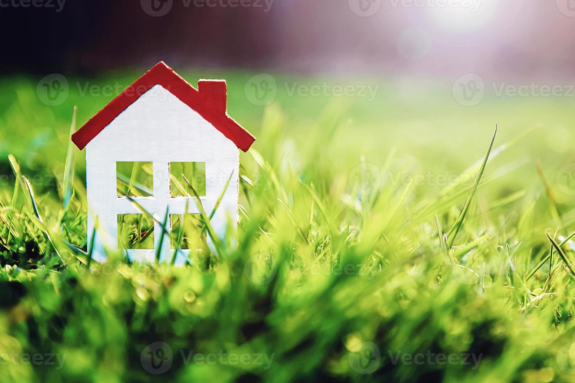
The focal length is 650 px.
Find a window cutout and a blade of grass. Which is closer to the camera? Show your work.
Window cutout: at (187, 178), depth ≈ 40.6 cm
Blade of grass: at (471, 194), depth ≈ 31.0 cm
Comparison: 31.0 < 40.6
Closer to the camera: blade of grass
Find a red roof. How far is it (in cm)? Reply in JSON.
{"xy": [182, 90], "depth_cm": 31.8}
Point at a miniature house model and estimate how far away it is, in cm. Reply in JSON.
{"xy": [161, 143], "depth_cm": 32.4}
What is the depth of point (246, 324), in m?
0.26
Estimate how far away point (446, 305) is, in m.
0.26
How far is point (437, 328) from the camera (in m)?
0.26
